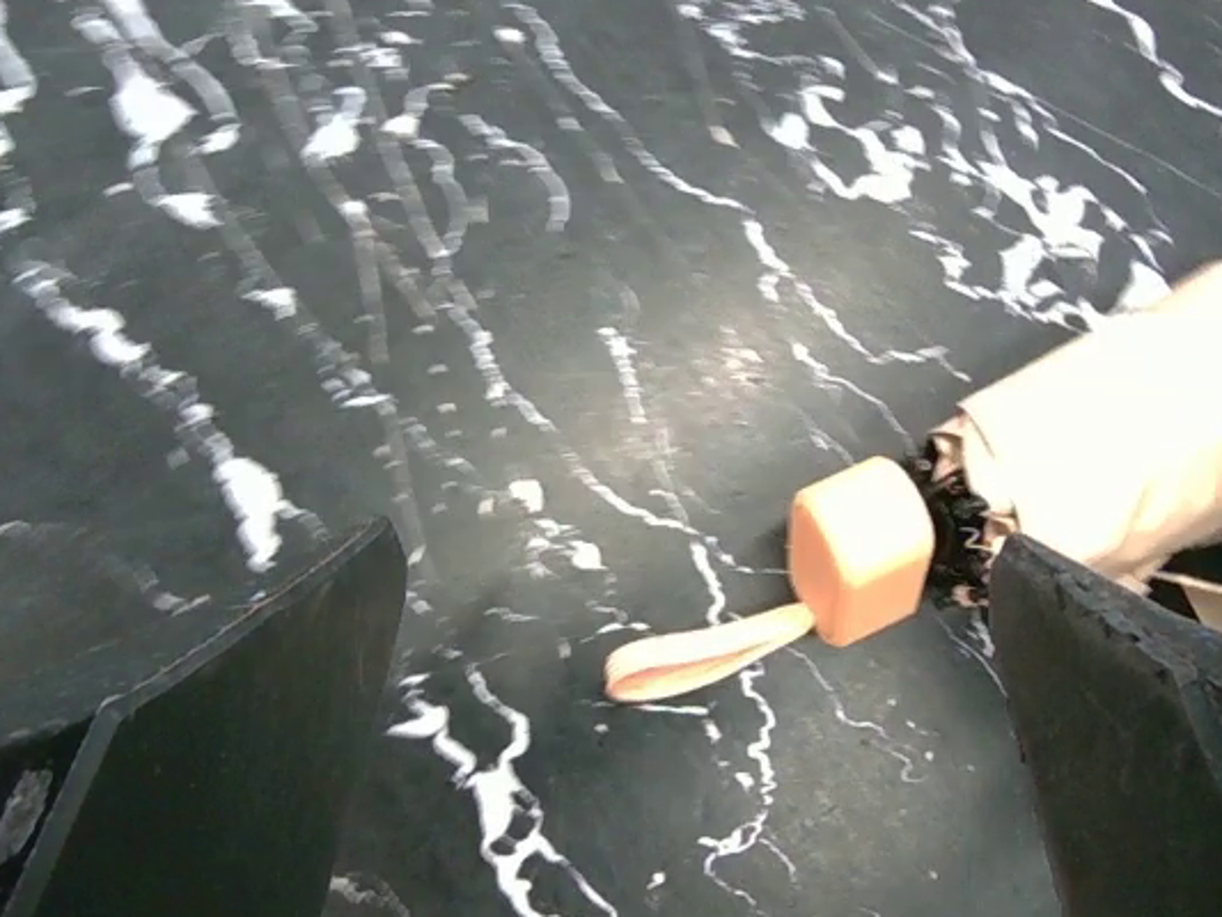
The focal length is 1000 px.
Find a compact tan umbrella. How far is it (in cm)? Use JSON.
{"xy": [1195, 413], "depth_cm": 22.0}
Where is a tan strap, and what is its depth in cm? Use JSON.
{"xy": [661, 665], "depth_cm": 24.2}
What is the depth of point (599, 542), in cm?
25.6
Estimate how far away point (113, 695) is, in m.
0.084
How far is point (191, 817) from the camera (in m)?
0.091
